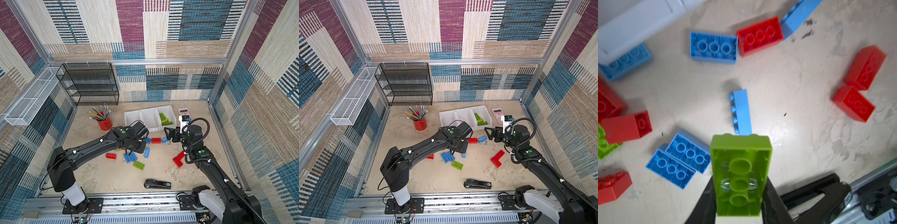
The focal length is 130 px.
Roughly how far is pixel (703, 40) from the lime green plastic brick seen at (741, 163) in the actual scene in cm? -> 16.1 centimetres.
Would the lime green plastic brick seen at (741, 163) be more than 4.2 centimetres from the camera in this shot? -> Yes.
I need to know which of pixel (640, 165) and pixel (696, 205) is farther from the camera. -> Pixel (640, 165).
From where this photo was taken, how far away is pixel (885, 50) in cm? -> 25.3 centimetres.
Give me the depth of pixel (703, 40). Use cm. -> 16.6 centimetres.
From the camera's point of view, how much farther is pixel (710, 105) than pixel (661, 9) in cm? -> 6.4 centimetres.
